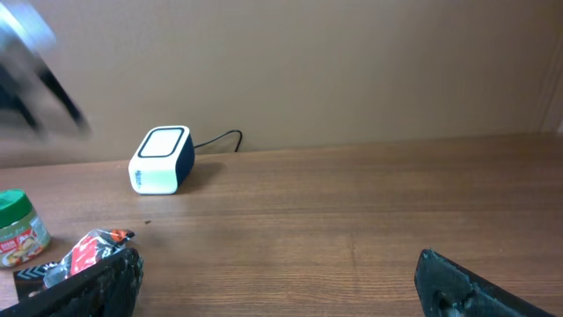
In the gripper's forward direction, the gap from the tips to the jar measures 221mm.
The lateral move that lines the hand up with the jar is 336mm to the left.
